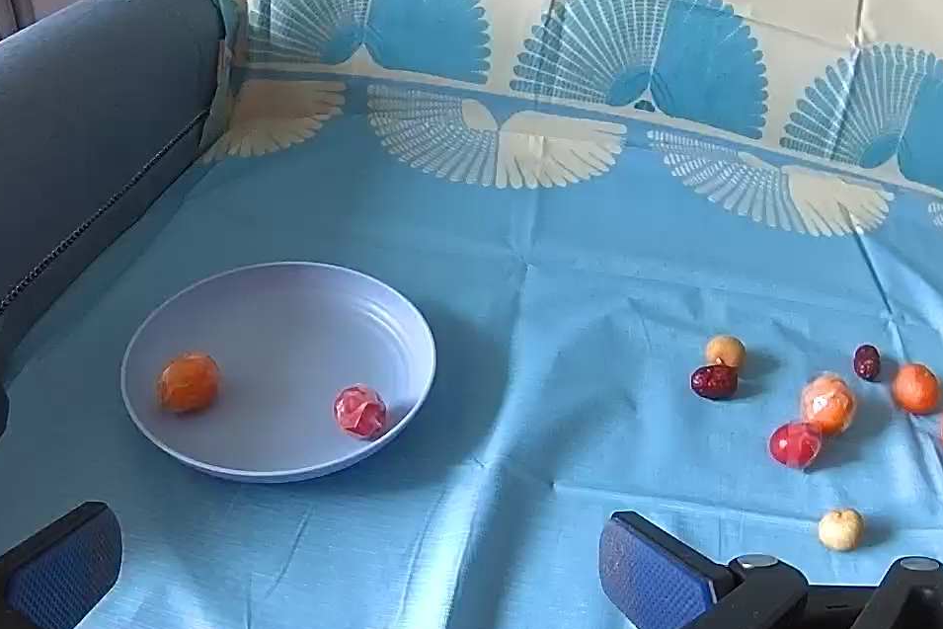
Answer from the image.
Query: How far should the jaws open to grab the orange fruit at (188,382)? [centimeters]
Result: 4.0
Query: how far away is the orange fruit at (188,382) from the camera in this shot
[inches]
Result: 17.3
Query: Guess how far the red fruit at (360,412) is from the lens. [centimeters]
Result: 41.6
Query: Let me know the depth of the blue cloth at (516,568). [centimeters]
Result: 36.2
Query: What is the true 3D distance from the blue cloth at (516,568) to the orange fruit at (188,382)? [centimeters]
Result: 22.0
